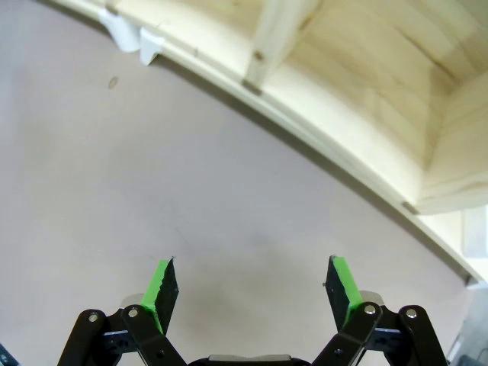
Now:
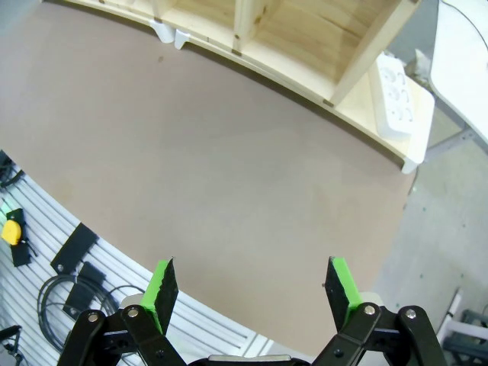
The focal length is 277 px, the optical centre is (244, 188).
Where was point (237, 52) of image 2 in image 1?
[254, 86]
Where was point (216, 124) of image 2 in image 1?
[203, 225]
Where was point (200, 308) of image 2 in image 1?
out of view
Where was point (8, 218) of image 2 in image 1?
out of view
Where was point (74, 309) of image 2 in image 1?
out of view
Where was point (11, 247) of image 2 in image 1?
out of view
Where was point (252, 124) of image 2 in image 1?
[269, 228]
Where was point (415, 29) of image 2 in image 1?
hidden
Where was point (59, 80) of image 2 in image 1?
out of view
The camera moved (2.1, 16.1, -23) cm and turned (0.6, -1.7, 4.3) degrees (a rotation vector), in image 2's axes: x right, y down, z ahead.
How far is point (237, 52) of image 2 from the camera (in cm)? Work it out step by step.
Same point in image 1: (254, 86)
Lens distortion: too large to triangulate
Estimated depth ≈ 46.2 cm
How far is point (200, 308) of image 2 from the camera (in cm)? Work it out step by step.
Same point in image 1: out of view, so can't triangulate
Estimated depth ≈ 54.4 cm
